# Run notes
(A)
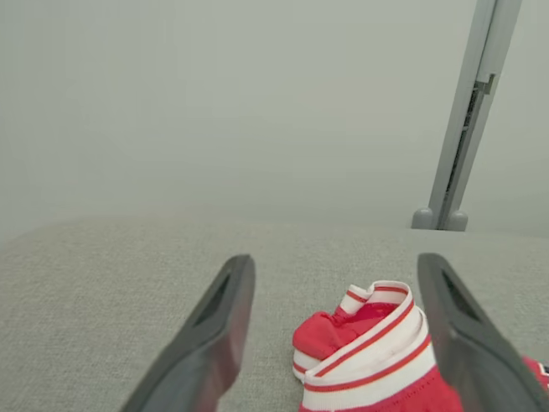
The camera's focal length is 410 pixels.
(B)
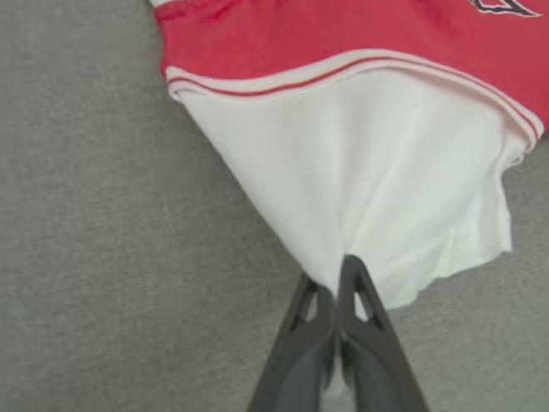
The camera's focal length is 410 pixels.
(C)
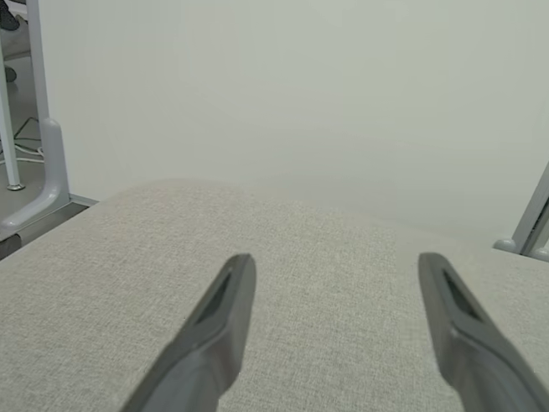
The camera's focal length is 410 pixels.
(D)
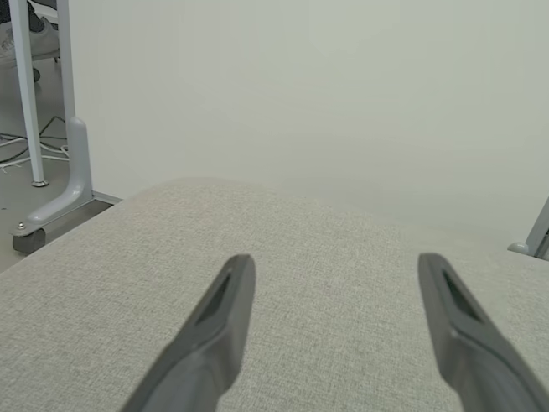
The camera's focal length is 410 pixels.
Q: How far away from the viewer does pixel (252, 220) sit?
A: 43.0 cm.
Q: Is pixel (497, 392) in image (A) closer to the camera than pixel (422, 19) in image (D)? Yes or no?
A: Yes.
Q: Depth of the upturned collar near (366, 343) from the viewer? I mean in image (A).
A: 23.4 cm.
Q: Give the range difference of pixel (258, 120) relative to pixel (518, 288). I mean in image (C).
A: 45.2 cm.
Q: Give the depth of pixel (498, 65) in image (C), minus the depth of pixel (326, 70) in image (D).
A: -11.9 cm.
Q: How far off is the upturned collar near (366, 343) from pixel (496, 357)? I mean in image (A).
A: 17.7 cm.
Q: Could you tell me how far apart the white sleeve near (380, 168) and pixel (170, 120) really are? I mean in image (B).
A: 10.9 cm.
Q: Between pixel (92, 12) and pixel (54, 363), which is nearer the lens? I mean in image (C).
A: Pixel (54, 363).
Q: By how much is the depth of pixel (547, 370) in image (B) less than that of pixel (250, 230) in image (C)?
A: 19.8 cm.
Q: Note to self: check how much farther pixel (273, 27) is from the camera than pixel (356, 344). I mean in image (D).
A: 46.8 cm.
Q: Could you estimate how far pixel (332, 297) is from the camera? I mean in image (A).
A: 34.1 cm.
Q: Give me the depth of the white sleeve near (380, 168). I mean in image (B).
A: 13.6 cm.
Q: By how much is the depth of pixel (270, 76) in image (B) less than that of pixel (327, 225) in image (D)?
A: 26.0 cm.
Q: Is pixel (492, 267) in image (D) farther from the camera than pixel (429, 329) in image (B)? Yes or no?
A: Yes.
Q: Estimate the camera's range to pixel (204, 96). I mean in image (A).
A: 73.5 cm.
